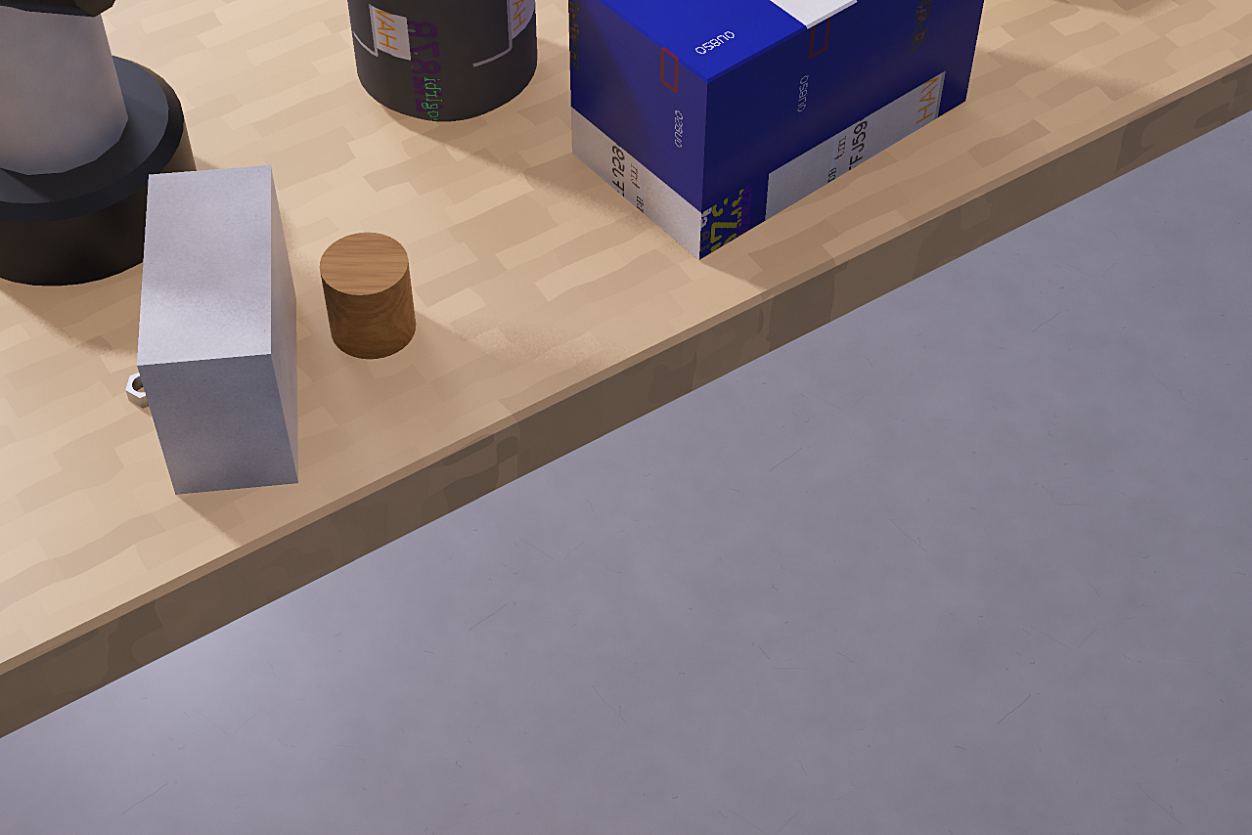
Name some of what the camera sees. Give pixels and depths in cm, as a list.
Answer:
- cylinder (368, 295): 53.9 cm

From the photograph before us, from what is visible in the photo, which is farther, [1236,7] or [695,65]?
[1236,7]

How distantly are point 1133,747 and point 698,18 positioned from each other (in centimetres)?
96.6

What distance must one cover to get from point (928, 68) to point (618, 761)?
848mm

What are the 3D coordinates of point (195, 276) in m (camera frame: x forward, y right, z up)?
(0.506, -0.117, 0.038)

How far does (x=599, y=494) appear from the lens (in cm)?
152.3

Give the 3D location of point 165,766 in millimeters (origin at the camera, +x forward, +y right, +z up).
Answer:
(1361, -336, -254)

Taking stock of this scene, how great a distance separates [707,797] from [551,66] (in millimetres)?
807

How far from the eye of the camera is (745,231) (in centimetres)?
59.4

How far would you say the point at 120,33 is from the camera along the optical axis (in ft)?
2.162

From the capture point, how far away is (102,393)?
55.1 cm

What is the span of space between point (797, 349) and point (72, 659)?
3.835 feet

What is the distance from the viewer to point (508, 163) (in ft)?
2.021

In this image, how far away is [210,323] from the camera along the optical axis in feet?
1.622

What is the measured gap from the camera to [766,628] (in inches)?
56.68

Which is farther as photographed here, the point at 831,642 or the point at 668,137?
the point at 831,642

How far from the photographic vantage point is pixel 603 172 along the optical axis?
607 millimetres

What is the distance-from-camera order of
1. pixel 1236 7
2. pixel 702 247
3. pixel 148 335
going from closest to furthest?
1. pixel 148 335
2. pixel 702 247
3. pixel 1236 7
